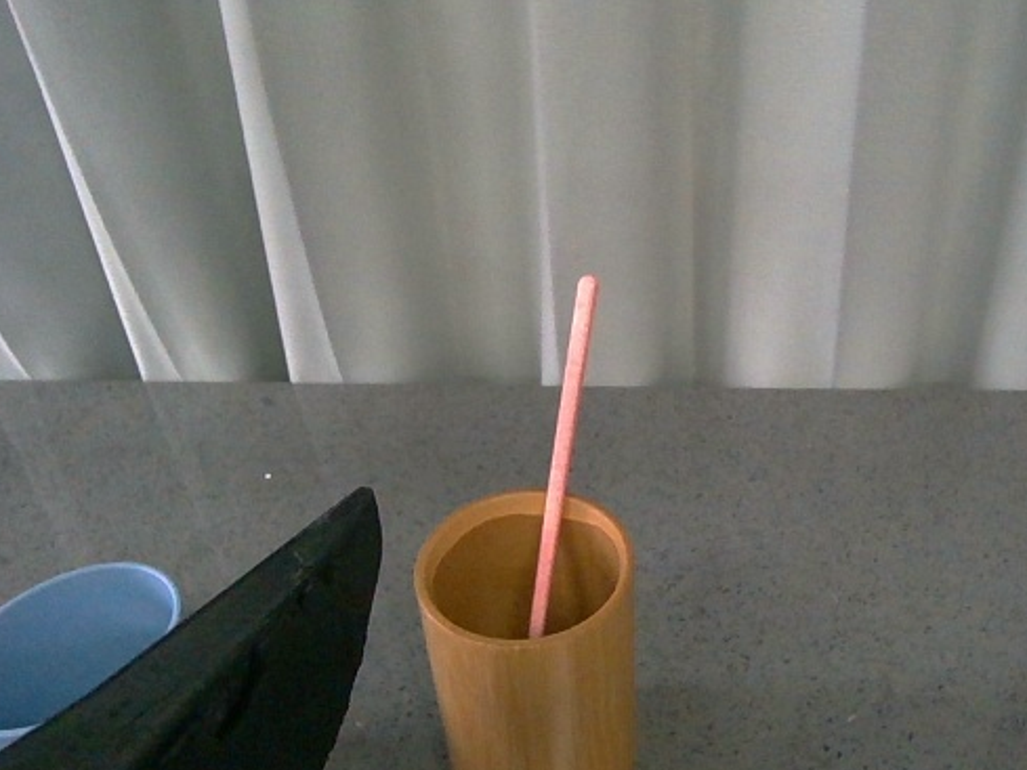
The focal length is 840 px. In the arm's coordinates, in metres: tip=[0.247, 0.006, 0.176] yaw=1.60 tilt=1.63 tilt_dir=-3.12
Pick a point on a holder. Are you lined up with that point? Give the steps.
Holder: at (528, 695)
Spot straight below the gripper: below the image
Offset right in the image ≈ -0.051 m
Offset up in the image ≈ 0.122 m
Image right, in the arm's axes = (cos(yaw), sin(yaw)) = (cos(1.60), sin(1.60)) = (-0.029, 1.000)
Image up, in the arm's axes = (-sin(yaw), cos(yaw)) = (-1.000, -0.029)
Move = offset right · image right + offset up · image up = -0.051 · (-0.029, 1.000) + 0.122 · (-1.000, -0.029) = (-0.121, -0.055) m
Target = tip + move = (0.247, 0.006) + (-0.121, -0.055) = (0.126, -0.049) m
Distance to move = √((-0.121)² + (-0.055)²) = 0.133 m
Lined up (within 0.02 m)? 0.133 ≥ 0.02, so no
